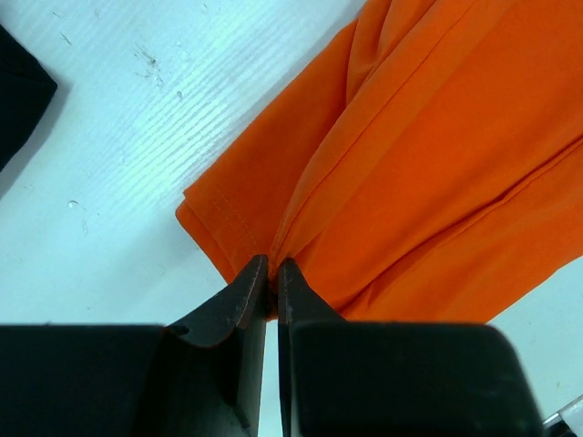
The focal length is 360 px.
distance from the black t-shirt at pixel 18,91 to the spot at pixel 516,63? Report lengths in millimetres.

My estimate is 270 mm.

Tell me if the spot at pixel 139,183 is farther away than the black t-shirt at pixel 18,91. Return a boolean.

true

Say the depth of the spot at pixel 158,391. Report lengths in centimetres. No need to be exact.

I'd say 4 cm.

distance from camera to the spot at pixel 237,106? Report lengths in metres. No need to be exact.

Around 0.21 m.

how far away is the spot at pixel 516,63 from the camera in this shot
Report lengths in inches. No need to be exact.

8 in from the camera.

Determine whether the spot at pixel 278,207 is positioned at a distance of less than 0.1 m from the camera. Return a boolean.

false

